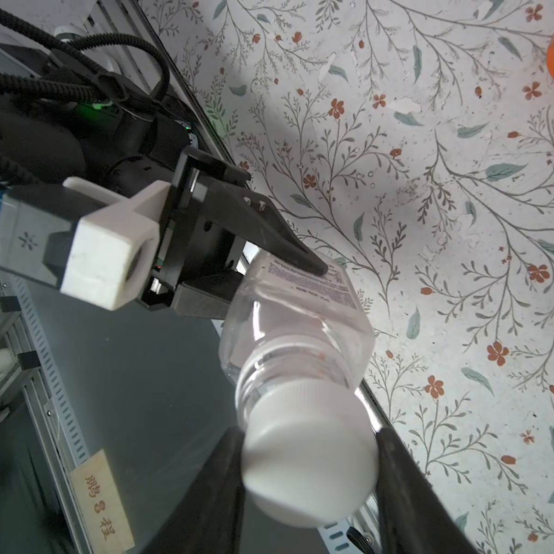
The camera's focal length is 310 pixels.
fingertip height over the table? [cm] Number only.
23.4

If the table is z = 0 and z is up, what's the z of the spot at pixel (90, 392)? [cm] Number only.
0.0

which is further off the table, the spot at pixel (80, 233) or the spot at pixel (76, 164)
spot at pixel (80, 233)

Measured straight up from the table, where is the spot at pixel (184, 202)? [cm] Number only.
17.8

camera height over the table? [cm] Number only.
32.1

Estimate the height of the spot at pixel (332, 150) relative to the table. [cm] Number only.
0.0

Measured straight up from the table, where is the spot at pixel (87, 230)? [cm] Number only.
25.0

